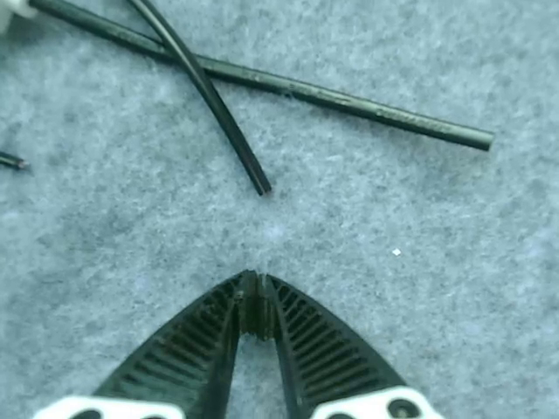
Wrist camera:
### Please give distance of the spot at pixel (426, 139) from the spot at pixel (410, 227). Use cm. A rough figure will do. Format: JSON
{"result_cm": 3}

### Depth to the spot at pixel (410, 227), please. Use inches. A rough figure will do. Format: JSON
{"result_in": 5}

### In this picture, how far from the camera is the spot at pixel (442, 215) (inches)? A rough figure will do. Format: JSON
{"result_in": 5}

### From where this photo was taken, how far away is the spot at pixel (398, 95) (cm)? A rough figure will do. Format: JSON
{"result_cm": 11}

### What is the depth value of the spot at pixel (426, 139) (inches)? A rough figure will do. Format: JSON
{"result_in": 5}

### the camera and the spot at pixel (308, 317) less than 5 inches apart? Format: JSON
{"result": true}

